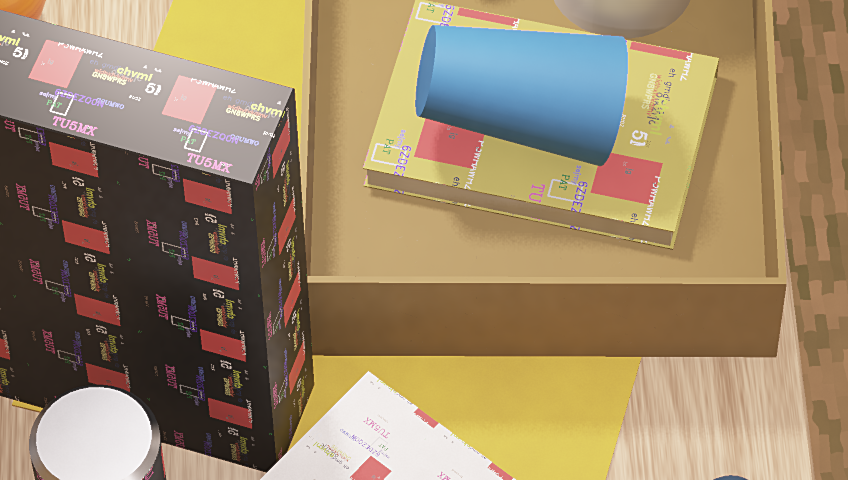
**Question:** Q: distance between the surface at (385,259) and the cup @ (526,87)? Answer in a sentence.
**Answer:** Taking depth into account, the surface at (385,259) and the cup @ (526,87) are 0.13 m apart.

**Question:** Estimate how far from the lens the surface at (428,107) is. Answer in a sentence.
**Answer:** Seen from the camera, the surface at (428,107) lies at a depth of 2.01 m.

**Question:** I'd like the distance from the camera to the cup @ (526,87). Answer in a sentence.
**Answer:** The camera sees the cup @ (526,87) at a depth of 2.00 m.

